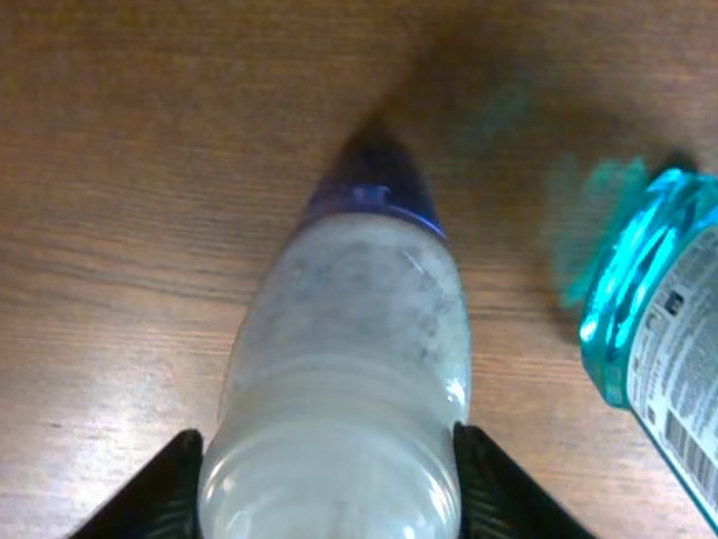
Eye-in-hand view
**Question:** What's the range from the camera to the spot at pixel (519, 186), in inches? Format: JSON
**Answer:** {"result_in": 7.4}

**Question:** What's the range from the camera to the spot at pixel (640, 126), in inches? Format: JSON
**Answer:** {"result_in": 7.0}

**Question:** What's the range from the camera to the spot at pixel (349, 125), in inches? Format: JSON
**Answer:** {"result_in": 7.2}

**Question:** What's the range from the camera to the spot at pixel (657, 15), in inches? Format: JSON
**Answer:** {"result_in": 6.6}

**Question:** What's the range from the camera to the spot at pixel (19, 373), in inches? Format: JSON
**Answer:** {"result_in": 9.0}

**Question:** What's the range from the camera to the spot at pixel (508, 233), in inches? Format: JSON
**Answer:** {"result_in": 7.6}

**Question:** What distance separates the spot at pixel (425, 194) from the camera, in inches? Format: JSON
**Answer:** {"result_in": 7.5}

**Question:** distance the spot at pixel (640, 126) and the spot at pixel (519, 186)
Use inches. Format: JSON
**Answer:** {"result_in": 1.6}

